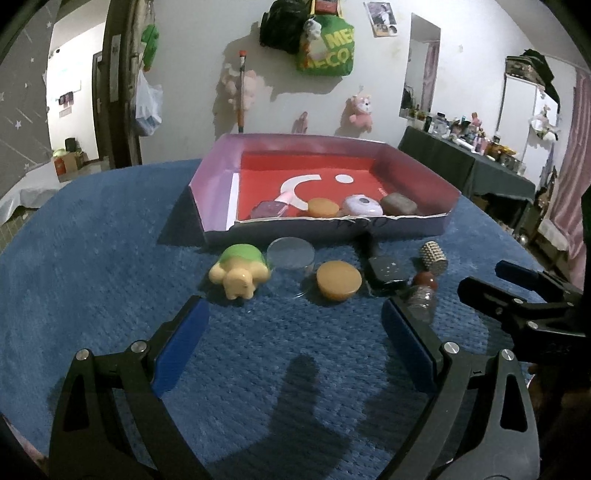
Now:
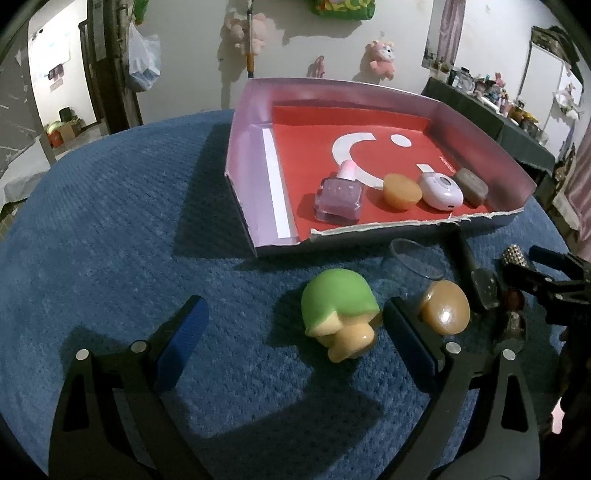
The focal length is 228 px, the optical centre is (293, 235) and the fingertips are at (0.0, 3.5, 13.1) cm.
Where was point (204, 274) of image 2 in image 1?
[174, 254]
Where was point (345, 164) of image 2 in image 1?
[283, 193]
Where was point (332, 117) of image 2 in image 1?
[290, 163]
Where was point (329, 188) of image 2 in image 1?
[262, 205]
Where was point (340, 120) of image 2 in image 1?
[296, 166]
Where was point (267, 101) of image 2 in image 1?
[239, 152]
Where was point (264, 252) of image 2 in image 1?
[210, 238]
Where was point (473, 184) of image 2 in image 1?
[399, 202]
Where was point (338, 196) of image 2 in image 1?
[266, 209]
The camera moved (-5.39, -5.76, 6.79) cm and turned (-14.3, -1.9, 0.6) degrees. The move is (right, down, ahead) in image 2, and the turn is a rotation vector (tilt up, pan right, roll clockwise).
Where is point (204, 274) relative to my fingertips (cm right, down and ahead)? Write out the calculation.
In image 1: (174, 254)
Lens distortion: large, but it has little effect on this depth
Corrected for the turn = (174, 254) rotated by (14.3, 1.9, -0.6) degrees = (182, 198)
Shift in y = 198 - 274 = -76 px
Pixels from centre = 198 - 235 = -37 px
Depth = (focal length * move down - pixels from centre * move ahead) / shift = (228 * (-5.76) - (-37) * 6.79) / (-76) = (-1313.28 - (-251.23)) / (-76) = -1062.05 / (-76) = 14.0 cm
Right of the camera ~ -5.8 cm
Down from the camera ~ 2.5 cm
From the fingertips = (right, down, depth) - fingertips = (-5.8, 2.5, 14.0) - (0.0, 3.5, 13.1) = (-5.8, -1.0, 0.9) cm
Between the fingers? no
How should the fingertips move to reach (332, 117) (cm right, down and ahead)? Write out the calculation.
In image 1: (290, 163)
Lens distortion: too large to triangulate
Depth ~ 27.8 cm
Right of the camera ~ 5.4 cm
Down from the camera ~ -16.1 cm
From the fingertips = (right, down, depth) - fingertips = (5.4, -16.1, 27.8) - (0.0, 3.5, 13.1) = (5.4, -19.6, 14.7) cm
Between the fingers? no
